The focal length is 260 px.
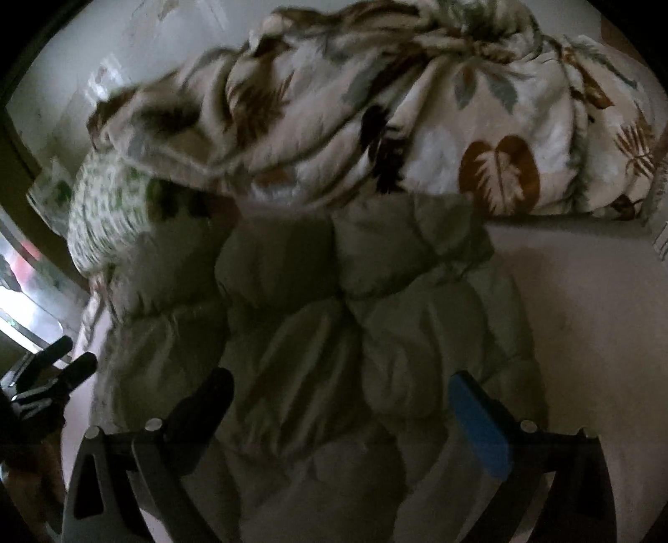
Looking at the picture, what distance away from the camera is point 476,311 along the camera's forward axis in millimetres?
166

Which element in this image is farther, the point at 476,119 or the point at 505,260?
the point at 505,260

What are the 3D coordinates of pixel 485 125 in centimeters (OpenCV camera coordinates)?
(16.9, -19.3, 21.7)

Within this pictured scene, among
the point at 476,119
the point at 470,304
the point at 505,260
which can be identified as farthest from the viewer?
the point at 505,260

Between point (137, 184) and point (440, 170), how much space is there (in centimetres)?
40.4

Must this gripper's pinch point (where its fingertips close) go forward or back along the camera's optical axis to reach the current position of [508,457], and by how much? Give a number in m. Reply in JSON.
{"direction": "back", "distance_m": 0.075}

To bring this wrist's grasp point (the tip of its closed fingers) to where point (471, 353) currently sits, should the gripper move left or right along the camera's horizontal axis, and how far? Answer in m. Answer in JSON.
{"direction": "right", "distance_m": 0.086}

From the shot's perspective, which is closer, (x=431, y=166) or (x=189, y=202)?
(x=431, y=166)

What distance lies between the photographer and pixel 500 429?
2.53 inches

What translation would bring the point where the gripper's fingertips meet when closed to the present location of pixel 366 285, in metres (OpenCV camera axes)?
(0.019, -0.042, 0.056)

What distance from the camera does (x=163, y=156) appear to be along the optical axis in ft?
0.829

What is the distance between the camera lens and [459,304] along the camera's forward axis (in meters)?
0.169

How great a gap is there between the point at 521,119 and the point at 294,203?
0.309 metres

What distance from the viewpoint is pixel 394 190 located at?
29.9 centimetres

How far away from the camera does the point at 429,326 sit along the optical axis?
16.6cm

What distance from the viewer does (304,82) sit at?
0.825ft

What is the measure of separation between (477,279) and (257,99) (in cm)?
34.1

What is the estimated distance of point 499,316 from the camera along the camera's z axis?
0.161 metres

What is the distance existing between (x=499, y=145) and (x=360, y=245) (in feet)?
0.719

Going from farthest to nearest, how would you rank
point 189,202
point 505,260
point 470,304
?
point 189,202
point 505,260
point 470,304

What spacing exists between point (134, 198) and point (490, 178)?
46.6 cm

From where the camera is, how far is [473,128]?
22.4cm

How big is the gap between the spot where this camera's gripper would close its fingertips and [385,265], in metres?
0.083

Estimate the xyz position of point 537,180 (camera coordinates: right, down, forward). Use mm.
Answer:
(233, -132, 217)

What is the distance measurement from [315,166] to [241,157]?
0.320 ft

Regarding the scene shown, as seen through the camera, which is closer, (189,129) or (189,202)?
(189,129)

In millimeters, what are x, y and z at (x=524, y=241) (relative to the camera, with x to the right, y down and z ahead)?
(245, -68, 274)
